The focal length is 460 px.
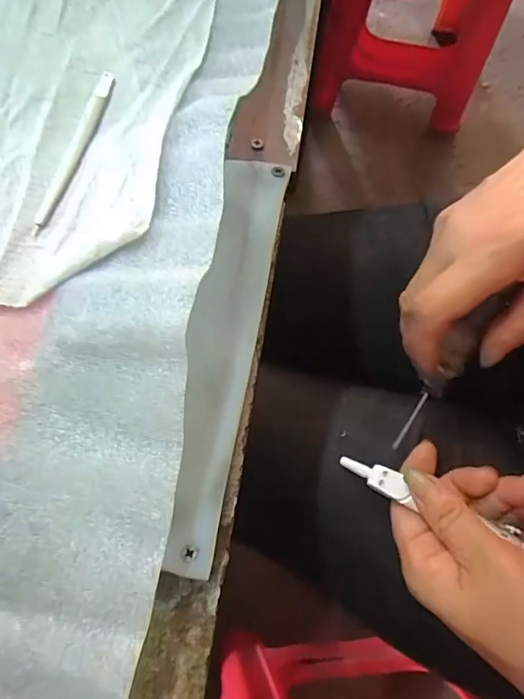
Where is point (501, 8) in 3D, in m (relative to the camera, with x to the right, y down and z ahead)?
(0.422, -0.600, 0.815)

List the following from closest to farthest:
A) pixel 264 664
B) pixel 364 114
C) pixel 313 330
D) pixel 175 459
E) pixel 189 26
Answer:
pixel 175 459 < pixel 189 26 < pixel 313 330 < pixel 264 664 < pixel 364 114

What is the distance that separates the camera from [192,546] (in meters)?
0.18

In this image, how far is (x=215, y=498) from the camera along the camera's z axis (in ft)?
0.63

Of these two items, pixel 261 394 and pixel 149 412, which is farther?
pixel 261 394

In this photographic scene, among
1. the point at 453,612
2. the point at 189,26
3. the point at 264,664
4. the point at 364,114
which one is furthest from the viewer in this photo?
the point at 364,114

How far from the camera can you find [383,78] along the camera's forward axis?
3.401ft

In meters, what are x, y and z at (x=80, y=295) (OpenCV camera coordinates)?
(-0.080, -0.024, 0.204)

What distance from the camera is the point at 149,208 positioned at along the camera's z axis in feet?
0.72

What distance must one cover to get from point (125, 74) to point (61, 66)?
0.04m

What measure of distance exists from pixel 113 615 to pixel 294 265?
25.4 cm

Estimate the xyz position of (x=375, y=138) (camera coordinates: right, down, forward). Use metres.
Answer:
(0.278, -0.517, 1.131)

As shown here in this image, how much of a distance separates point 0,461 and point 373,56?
1.08m

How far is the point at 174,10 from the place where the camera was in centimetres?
29.1

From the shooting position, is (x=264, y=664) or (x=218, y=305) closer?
(x=218, y=305)

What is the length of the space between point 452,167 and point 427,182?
0.07 m

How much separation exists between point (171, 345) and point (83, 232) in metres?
0.08

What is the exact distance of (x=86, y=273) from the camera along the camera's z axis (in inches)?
8.27

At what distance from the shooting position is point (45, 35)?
0.28 m

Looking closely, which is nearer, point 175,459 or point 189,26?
point 175,459

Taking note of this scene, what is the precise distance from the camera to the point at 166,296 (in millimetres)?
187

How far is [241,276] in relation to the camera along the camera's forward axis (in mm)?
229

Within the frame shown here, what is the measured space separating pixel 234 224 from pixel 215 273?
1.14 inches
